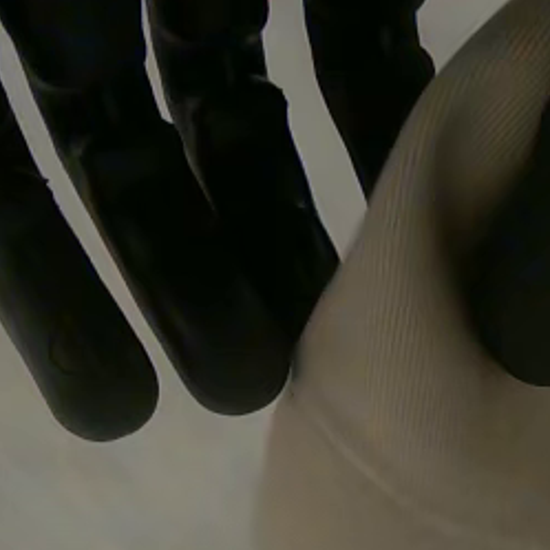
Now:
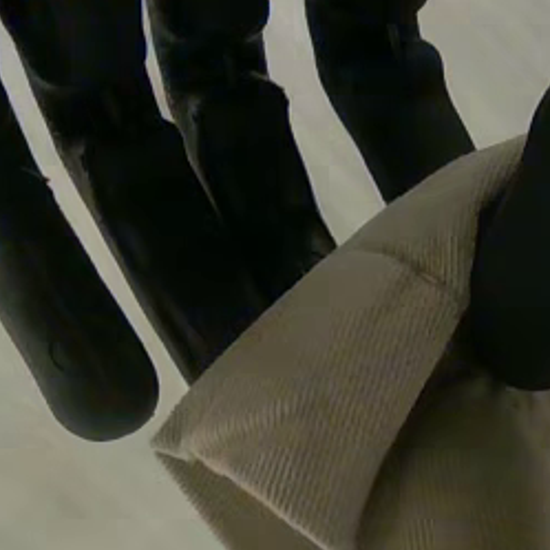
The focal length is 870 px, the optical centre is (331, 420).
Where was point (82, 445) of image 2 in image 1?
out of view
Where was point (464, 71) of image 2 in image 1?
out of view
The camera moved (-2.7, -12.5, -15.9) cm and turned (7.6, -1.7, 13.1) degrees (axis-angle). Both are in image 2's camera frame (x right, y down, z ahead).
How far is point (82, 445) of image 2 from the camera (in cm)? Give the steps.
Match in image 1: out of view, so can't triangulate
Depth ~ 74.8 cm
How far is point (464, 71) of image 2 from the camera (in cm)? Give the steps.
Match in image 1: out of view, so can't triangulate
Depth ~ 80.5 cm
